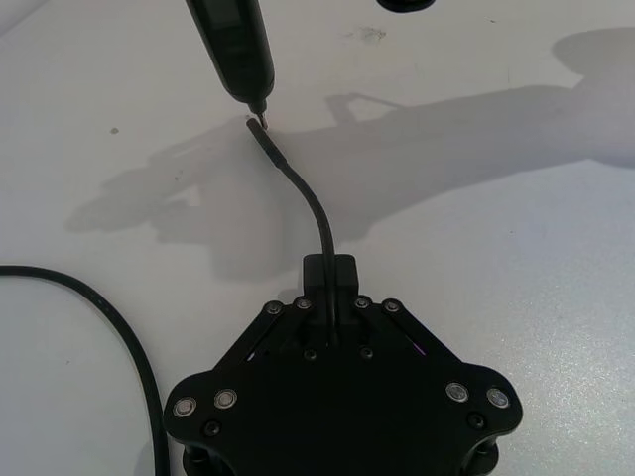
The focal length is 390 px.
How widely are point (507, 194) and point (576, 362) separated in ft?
0.289

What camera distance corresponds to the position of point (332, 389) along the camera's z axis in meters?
0.107

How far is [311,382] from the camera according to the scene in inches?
4.29

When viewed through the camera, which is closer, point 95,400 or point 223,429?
point 223,429

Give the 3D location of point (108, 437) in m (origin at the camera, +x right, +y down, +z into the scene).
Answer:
(-0.089, 0.085, 0.165)

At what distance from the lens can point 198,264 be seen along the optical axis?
8.02 inches

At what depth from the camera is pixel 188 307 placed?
0.632 ft

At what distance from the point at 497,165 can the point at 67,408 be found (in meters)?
0.248

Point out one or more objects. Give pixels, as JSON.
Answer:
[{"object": "small plug", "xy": [269, 146]}]

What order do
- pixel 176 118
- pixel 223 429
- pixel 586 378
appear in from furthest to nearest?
pixel 176 118, pixel 586 378, pixel 223 429

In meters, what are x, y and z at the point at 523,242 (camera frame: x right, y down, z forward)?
(0.103, 0.001, 0.194)

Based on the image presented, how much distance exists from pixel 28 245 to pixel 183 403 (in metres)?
0.175

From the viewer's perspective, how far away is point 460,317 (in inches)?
6.98

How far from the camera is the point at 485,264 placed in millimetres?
189

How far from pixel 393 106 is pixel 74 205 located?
203 mm

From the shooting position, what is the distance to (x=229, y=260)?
20.3cm

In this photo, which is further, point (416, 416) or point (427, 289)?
point (427, 289)

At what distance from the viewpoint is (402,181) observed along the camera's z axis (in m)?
0.216
